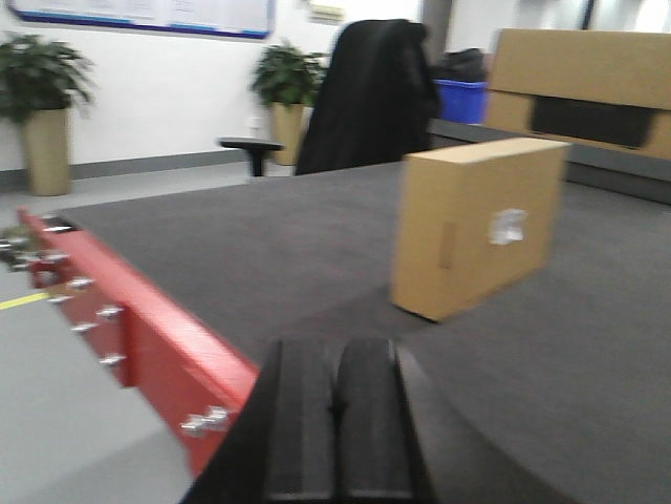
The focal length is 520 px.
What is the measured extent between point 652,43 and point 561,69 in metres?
0.186

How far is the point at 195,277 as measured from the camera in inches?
20.22

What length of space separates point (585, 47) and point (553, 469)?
108.7 cm

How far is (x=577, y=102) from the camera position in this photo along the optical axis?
3.862 ft

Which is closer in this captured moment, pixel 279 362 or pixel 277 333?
pixel 279 362

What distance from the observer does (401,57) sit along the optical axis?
5.021 ft

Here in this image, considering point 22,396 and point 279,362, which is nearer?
point 279,362

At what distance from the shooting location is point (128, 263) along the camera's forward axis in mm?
537

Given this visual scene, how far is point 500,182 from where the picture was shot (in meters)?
0.460

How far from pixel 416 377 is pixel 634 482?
0.287 m

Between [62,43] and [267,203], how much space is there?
9.020ft

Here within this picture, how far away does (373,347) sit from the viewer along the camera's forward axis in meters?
0.110

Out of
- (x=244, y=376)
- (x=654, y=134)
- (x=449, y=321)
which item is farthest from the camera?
(x=654, y=134)

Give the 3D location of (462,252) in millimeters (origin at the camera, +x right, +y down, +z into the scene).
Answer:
(111, 14, 449)

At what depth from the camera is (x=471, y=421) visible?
0.347m

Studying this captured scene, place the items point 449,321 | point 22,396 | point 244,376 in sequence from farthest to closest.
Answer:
point 22,396 > point 449,321 > point 244,376

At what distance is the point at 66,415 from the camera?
1.267 meters

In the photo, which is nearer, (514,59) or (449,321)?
(449,321)

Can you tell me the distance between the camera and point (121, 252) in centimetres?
56.1

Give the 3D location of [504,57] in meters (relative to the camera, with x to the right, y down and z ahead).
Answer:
(0.423, -0.442, 1.293)

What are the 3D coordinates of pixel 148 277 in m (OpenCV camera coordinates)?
(-0.179, 0.040, 0.507)

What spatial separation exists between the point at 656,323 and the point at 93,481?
3.559ft

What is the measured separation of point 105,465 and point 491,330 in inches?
39.63
